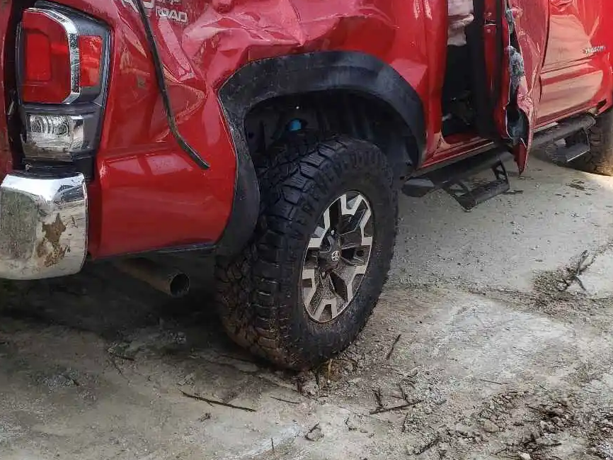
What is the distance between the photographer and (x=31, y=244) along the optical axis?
2.27 metres

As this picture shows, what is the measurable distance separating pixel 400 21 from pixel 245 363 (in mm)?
1428

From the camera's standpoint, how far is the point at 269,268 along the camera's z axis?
2.93 m

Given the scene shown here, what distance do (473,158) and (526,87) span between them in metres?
0.55

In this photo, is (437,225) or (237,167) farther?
(437,225)

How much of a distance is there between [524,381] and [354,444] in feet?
2.68

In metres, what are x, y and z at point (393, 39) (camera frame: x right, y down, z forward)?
(0.33, -0.73, 3.36)

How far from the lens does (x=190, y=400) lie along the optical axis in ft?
10.2

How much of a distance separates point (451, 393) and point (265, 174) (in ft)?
3.42

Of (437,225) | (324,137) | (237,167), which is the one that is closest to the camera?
(237,167)

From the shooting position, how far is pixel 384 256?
3.50 metres

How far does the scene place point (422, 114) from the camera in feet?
11.8

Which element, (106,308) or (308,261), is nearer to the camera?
(308,261)

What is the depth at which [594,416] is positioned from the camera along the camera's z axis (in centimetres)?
318

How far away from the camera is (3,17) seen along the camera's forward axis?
7.45 feet

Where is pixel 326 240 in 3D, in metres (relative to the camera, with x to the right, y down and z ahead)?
(0.07, 0.04, 3.19)

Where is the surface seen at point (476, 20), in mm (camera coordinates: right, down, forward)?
(702, -870, 3701)

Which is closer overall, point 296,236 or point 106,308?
point 296,236

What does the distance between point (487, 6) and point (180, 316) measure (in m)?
1.82

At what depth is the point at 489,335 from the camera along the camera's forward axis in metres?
3.77

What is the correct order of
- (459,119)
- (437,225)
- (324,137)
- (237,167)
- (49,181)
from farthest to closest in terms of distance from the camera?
1. (437,225)
2. (459,119)
3. (324,137)
4. (237,167)
5. (49,181)

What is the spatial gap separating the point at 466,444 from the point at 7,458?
1.45 m

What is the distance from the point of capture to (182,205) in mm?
2575
